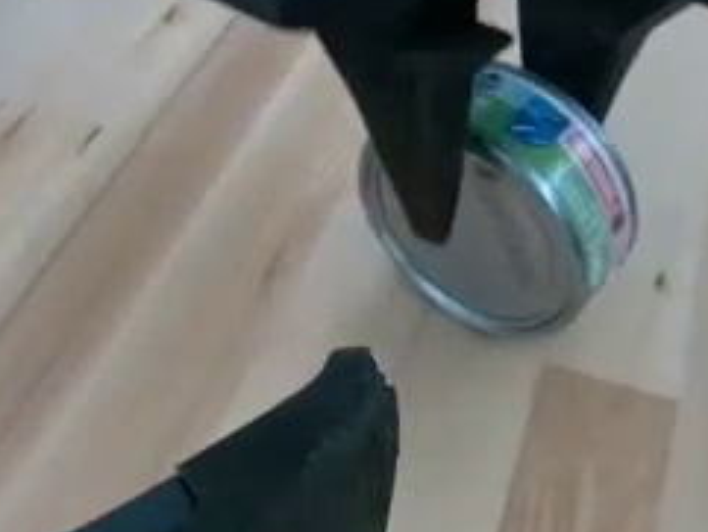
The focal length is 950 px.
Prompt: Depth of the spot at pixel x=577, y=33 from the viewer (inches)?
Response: 10.6

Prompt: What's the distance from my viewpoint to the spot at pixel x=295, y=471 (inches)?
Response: 3.1

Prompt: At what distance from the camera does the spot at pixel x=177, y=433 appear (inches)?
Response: 11.5

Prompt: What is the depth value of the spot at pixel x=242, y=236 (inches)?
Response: 13.4

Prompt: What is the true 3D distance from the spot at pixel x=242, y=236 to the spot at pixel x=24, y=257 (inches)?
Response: 2.7

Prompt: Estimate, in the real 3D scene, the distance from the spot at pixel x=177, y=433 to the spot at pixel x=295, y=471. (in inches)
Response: 8.7

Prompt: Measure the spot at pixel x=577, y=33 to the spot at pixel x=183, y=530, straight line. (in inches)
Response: 9.1

